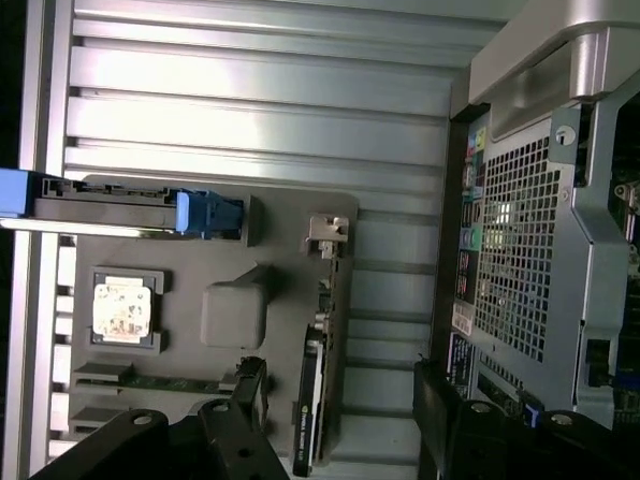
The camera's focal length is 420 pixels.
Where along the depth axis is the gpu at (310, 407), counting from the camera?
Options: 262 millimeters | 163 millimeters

262 millimeters

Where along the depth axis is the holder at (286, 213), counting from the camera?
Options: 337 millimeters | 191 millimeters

337 millimeters

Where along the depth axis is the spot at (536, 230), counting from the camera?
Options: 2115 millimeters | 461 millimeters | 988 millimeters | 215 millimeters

215 millimeters

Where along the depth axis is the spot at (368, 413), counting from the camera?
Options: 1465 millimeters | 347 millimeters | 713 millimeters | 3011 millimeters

347 millimeters

